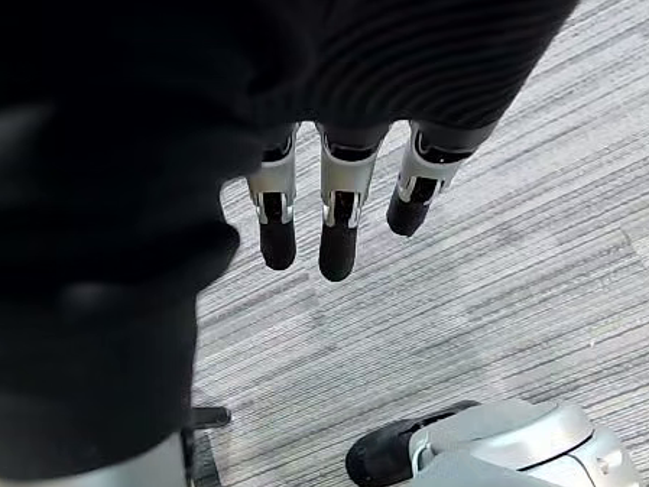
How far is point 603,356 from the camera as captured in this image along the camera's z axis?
47.9 centimetres

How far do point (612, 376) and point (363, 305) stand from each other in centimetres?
28.4

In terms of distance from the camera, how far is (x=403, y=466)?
0.484 meters

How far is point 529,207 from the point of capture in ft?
1.800

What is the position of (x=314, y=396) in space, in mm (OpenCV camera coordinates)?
(-13, 198, 544)

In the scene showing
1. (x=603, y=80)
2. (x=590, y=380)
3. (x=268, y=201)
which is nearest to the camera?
(x=268, y=201)

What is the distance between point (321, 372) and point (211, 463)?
0.643 feet

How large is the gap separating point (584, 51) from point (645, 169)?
6.86 inches

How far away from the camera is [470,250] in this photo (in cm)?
55.1

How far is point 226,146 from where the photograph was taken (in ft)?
0.178

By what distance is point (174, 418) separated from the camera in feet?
0.193

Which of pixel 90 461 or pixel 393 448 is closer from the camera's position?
pixel 90 461

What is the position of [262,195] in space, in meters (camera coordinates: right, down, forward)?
(-0.021, -0.016, 0.145)

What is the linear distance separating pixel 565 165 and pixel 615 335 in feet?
0.687

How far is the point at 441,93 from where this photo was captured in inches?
3.17

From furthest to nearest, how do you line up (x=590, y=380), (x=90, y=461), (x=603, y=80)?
1. (x=603, y=80)
2. (x=590, y=380)
3. (x=90, y=461)

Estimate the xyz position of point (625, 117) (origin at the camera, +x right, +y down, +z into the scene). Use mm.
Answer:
(359, -149, 551)

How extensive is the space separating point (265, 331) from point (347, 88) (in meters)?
0.541

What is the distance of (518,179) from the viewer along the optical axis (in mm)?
562

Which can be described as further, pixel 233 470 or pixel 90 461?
pixel 233 470

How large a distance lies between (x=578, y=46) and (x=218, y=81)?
0.678 meters

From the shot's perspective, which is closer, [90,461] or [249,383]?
[90,461]

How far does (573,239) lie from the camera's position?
1.721ft
